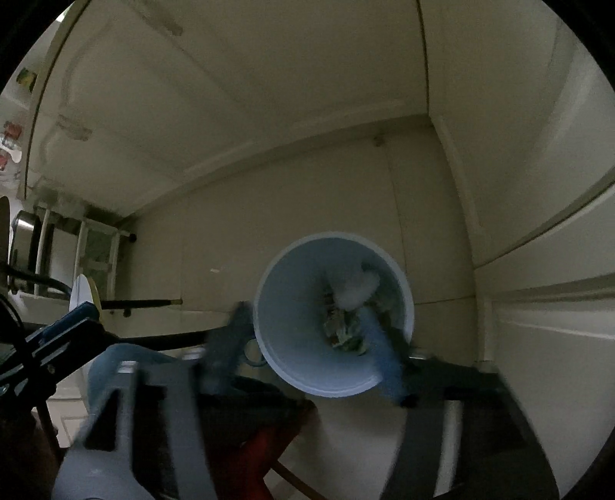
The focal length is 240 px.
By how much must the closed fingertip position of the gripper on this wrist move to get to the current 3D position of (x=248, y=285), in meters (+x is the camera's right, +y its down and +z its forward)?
(-0.159, 0.067, 0.524)

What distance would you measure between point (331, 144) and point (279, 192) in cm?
20.7

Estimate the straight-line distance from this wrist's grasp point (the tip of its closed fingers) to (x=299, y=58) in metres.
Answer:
0.46

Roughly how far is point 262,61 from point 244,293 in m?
0.58

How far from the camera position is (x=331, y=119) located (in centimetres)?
53.0

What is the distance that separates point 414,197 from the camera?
534 mm

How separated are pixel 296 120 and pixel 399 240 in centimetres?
38.6

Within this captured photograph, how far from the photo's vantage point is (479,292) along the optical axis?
0.42 metres

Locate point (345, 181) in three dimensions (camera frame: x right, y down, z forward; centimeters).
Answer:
(11.0, -17.7, 60.8)

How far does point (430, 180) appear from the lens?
0.52 meters

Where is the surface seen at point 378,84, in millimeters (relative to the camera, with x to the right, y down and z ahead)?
(162, -360, 413)

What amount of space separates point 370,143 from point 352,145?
0.05 meters

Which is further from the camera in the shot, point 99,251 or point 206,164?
point 99,251

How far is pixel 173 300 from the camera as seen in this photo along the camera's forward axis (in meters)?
0.75

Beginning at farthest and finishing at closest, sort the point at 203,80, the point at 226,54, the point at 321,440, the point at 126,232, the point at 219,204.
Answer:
the point at 126,232 → the point at 219,204 → the point at 321,440 → the point at 203,80 → the point at 226,54

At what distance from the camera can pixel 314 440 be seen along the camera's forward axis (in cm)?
44.1

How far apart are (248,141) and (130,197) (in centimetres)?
59.9

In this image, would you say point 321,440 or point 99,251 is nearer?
point 321,440

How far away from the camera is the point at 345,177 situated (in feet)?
2.00

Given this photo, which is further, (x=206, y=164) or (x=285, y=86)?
(x=206, y=164)

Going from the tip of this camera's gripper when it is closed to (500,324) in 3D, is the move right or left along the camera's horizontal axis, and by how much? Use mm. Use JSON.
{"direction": "right", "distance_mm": 369}

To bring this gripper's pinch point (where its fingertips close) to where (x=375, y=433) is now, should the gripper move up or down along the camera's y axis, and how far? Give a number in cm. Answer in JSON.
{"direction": "down", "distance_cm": 38.1}

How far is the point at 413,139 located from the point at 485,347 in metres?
0.55

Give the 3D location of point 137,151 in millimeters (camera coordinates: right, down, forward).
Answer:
(-498, -291, 540)

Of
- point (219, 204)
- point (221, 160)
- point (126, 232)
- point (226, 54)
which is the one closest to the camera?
point (226, 54)

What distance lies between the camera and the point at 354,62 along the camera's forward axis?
358mm

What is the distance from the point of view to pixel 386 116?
0.51 metres
